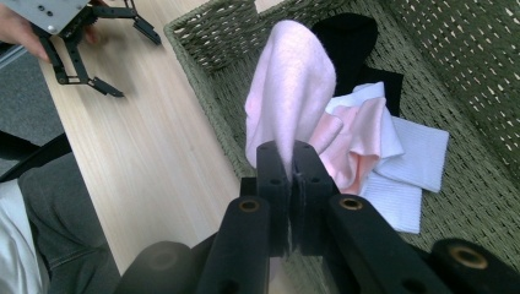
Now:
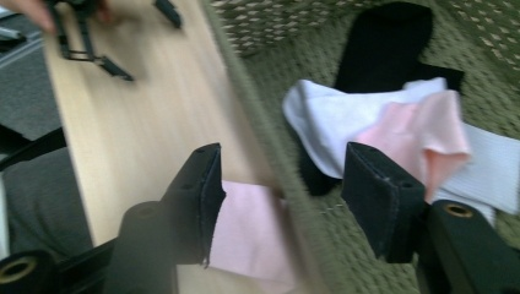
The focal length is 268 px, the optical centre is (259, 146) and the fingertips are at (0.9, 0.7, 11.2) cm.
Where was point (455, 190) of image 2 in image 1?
[392, 176]
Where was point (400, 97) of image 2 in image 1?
[347, 100]
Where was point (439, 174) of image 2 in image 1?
[363, 170]
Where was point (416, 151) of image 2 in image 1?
[348, 151]
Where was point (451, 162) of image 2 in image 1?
[370, 161]
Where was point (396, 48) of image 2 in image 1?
[345, 56]
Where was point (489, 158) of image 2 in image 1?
[422, 147]
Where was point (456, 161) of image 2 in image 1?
[373, 160]
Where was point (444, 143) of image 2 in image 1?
[365, 146]
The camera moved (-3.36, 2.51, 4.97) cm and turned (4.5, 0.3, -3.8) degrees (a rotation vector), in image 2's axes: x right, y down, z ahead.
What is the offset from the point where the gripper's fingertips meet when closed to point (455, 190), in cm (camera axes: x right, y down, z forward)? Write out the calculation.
Same point in image 1: (392, 176)
Lens distortion: small
With the camera's turn undone = (392, 176) rotated by (-4.5, -0.3, 3.8) degrees = (389, 206)
Shift in x = 389 - 455 = -66 px
Pixels from centre = 389 - 259 = 130 px
Depth = (focal length * move right - pixels from centre * move ahead) / shift = (268 * (-3.36) - 130 * 4.97) / (-66) = (-900.48 - 646.1) / (-66) = -1546.58 / (-66) = 23.4 cm
Right of the camera ≈ 17.3 cm
Down from the camera ≈ 3.9 cm
From the fingertips = (right, down, depth) - fingertips = (17.3, 3.9, 23.4) - (0.9, 0.7, 11.2) = (16.4, 3.2, 12.2) cm
Is that point where the fingertips would close? no
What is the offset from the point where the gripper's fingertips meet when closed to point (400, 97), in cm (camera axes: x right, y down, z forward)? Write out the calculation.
Same point in image 1: (347, 100)
Lens distortion: small
With the camera's turn undone = (347, 100) rotated by (-4.5, -0.3, 3.8) degrees = (347, 127)
Shift in x = 347 - 400 = -53 px
Pixels from centre = 347 - 259 = 88 px
Depth = (focal length * move right - pixels from centre * move ahead) / shift = (268 * (-3.36) - 88 * 4.97) / (-53) = (-900.48 - 437.36) / (-53) = -1337.84 / (-53) = 25.2 cm
Right of the camera = (x - centre x) * depth / focal length = (400 - 259) * 25.2 / 268 = 13.3 cm
Down from the camera = (y - centre y) * depth / focal length = (97 - 146) * 25.2 / 268 = -4.6 cm
From the fingertips = (right, down, depth) - fingertips = (13.3, -4.6, 25.2) - (0.9, 0.7, 11.2) = (12.4, -5.3, 14.0) cm
Is that point where the fingertips would close? no
